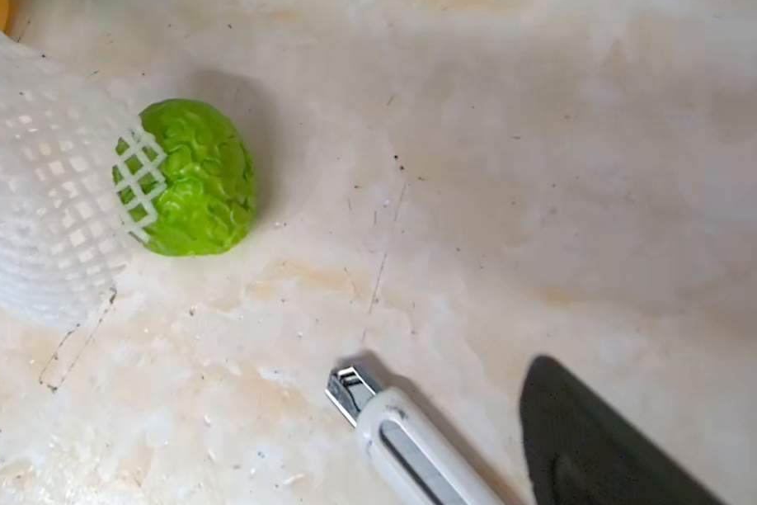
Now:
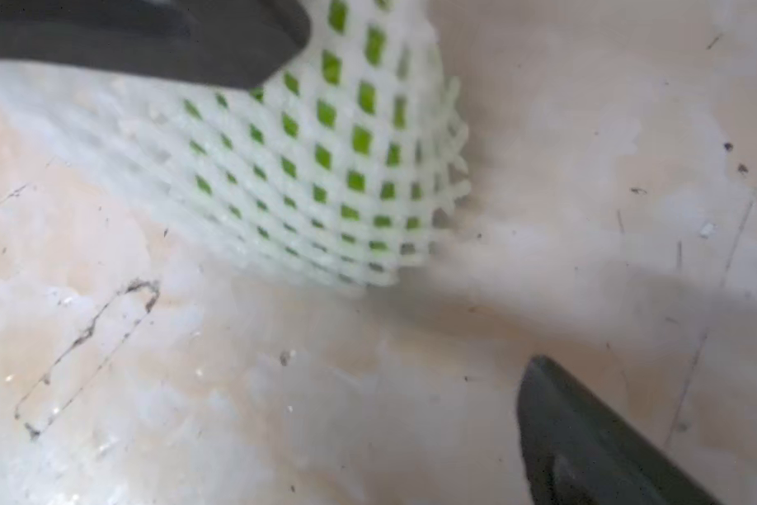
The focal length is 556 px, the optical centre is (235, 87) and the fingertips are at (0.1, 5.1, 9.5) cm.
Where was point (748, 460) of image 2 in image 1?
[402, 308]
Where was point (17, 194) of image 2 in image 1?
[11, 252]
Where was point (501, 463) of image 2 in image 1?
[301, 337]
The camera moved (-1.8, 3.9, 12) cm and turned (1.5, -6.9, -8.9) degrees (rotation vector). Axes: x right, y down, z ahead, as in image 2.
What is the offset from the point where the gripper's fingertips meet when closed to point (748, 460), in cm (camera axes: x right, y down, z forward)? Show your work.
Same point in image 1: (402, 308)
Lens distortion: small
Corrected for the turn = (402, 308) rotated by (-1.5, 6.9, 8.9) degrees = (440, 365)
Disparity in x = 440 - 748 = -308 px
Pixels from centre = 440 - 235 = 205 px
Depth = (focal length · move right - pixels from centre · move ahead) / disparity = (556 · (-1.8) - 205 · 12) / (-308) = (-1000.8 - 2460) / (-308) = -3460.8 / (-308) = 11.2 cm
Right of the camera ≈ 10.4 cm
Down from the camera ≈ 7.0 cm
Offset = (right, down, depth) - fingertips = (10.4, 7.0, 11.2) - (0.1, 5.1, 9.5) = (10.3, 1.9, 1.7) cm
Between the fingers? no
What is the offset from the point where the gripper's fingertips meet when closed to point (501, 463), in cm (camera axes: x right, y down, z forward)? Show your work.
Same point in image 1: (301, 337)
Lens distortion: small
Corrected for the turn = (301, 337) rotated by (-1.5, 6.9, 8.9) degrees = (329, 372)
Disparity in x = 329 - 501 = -172 px
Pixels from centre = 329 - 235 = 94 px
Depth = (focal length · move right - pixels from centre · move ahead) / disparity = (556 · (-1.8) - 94 · 12) / (-172) = (-1000.8 - 1128) / (-172) = -2128.8 / (-172) = 12.4 cm
Right of the camera ≈ 5.9 cm
Down from the camera ≈ 7.8 cm
Offset = (right, down, depth) - fingertips = (5.9, 7.8, 12.4) - (0.1, 5.1, 9.5) = (5.8, 2.7, 2.9) cm
Between the fingers? no
